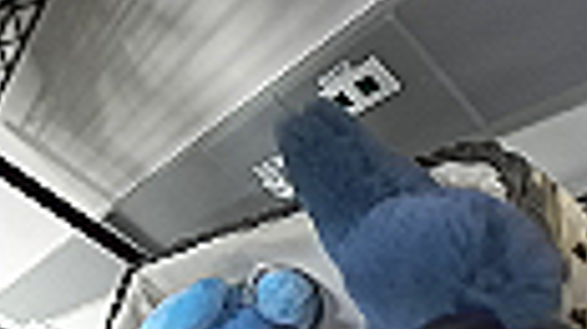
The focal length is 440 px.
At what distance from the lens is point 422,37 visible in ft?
1.014

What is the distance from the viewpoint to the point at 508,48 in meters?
0.297

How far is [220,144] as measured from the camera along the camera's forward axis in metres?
0.442

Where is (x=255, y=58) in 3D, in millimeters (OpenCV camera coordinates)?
(-35, -97, 406)

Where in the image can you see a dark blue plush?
(417, 235)

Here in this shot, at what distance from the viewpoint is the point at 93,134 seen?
59.6cm

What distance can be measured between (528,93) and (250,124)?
0.227 meters

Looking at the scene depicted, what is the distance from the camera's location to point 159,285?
409 millimetres

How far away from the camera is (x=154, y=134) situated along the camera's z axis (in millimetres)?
550

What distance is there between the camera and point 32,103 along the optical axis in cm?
59.2

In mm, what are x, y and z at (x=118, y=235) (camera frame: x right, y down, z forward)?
(-270, 110, 684)

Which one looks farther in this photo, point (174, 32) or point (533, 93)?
point (174, 32)

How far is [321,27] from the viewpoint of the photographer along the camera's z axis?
355 mm

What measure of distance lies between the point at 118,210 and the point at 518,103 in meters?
0.544

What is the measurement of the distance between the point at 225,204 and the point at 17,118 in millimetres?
349

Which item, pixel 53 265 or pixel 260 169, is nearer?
pixel 260 169

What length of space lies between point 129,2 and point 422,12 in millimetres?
273

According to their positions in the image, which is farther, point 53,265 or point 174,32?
point 53,265
